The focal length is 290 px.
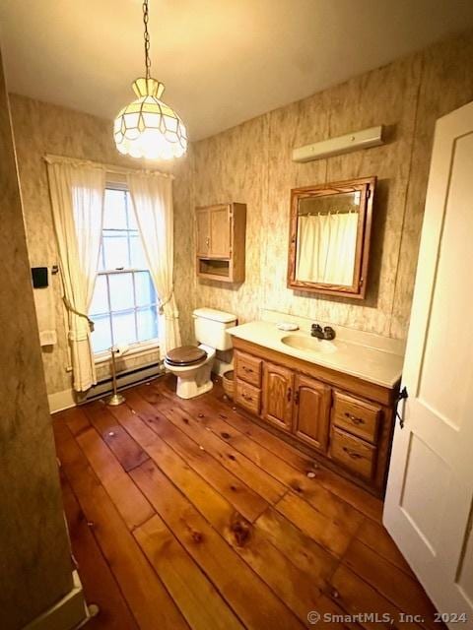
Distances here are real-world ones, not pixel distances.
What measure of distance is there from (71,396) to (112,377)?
39 centimetres

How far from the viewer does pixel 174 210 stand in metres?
3.23

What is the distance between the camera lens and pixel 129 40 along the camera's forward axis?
5.33ft

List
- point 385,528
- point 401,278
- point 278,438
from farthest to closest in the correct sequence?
point 278,438
point 401,278
point 385,528

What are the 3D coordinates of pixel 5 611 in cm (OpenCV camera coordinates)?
(-82, 105, 103)

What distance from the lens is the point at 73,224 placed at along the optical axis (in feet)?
8.13

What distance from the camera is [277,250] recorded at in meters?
2.63

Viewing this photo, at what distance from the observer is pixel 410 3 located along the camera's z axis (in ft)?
4.46

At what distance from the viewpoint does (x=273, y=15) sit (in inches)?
56.9

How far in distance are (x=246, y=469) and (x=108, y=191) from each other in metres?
2.74

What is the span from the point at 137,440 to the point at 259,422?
3.35 ft

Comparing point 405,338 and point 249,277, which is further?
point 249,277

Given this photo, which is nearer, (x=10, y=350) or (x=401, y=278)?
(x=10, y=350)

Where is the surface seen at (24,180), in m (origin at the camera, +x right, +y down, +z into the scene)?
(-1.64, -1.04, 2.26)

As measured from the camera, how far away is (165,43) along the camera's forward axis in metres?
1.64

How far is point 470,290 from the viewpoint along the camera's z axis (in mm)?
1089

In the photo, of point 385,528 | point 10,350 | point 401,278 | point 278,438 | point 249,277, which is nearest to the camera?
point 10,350

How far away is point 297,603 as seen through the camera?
1290 millimetres

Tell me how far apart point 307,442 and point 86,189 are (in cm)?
274

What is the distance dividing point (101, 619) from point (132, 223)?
114 inches

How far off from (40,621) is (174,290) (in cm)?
270

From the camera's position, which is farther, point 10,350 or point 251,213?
point 251,213

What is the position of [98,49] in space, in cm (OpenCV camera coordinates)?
(-80, -154, 169)
